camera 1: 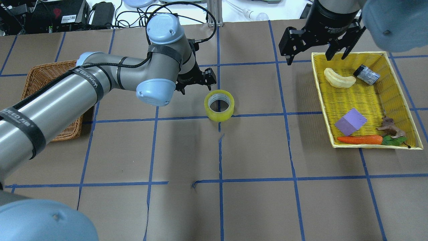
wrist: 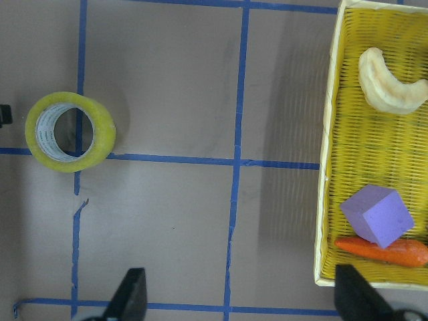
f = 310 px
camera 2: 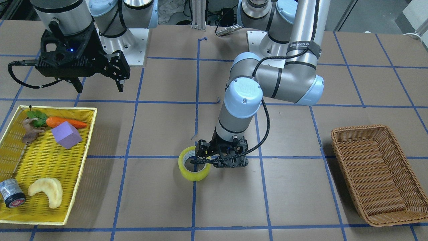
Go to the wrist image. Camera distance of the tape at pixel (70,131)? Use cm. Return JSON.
{"value_cm": 47.1}
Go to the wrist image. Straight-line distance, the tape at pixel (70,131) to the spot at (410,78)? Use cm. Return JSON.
{"value_cm": 52.4}
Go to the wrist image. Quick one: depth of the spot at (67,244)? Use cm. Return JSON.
{"value_cm": 48.4}
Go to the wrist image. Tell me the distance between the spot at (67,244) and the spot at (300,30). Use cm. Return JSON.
{"value_cm": 48.4}
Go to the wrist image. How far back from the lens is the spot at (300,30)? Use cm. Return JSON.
{"value_cm": 46.4}
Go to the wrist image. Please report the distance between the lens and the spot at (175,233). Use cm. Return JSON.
{"value_cm": 48.5}
